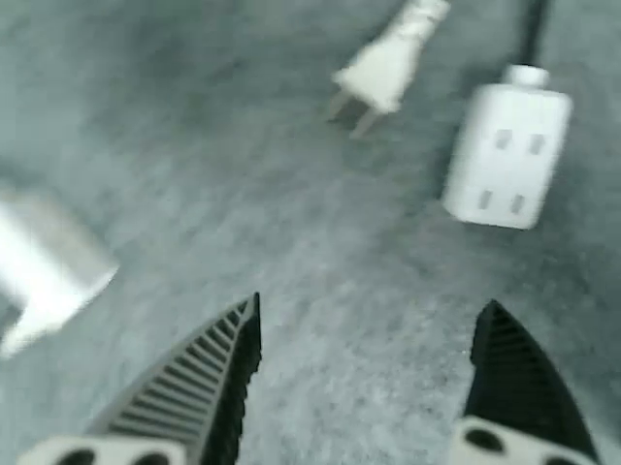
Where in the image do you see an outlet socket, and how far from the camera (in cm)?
[509, 155], 14.5 cm

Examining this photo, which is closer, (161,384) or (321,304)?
(161,384)

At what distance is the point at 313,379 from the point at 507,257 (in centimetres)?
10.5

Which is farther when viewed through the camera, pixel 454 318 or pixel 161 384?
pixel 454 318

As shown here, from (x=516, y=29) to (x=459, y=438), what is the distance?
13.1cm

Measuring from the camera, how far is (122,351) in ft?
0.664

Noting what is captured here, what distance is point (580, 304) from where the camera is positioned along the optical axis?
199 mm

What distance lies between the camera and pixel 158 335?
196 mm

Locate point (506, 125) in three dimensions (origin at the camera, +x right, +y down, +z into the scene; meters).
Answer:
(0.066, -0.034, 0.141)

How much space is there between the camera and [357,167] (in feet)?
0.532

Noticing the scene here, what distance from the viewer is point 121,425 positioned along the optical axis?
3.09 inches

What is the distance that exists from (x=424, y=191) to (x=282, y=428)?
0.146 m

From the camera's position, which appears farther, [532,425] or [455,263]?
[455,263]

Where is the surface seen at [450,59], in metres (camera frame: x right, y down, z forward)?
(0.050, -0.058, 0.147)

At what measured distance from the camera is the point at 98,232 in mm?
170

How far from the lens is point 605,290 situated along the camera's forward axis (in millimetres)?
196

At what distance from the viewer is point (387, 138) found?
0.158 meters

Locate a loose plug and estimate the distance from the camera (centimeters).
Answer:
(386, 71), 14.6 centimeters

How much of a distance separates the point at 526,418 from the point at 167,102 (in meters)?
0.134
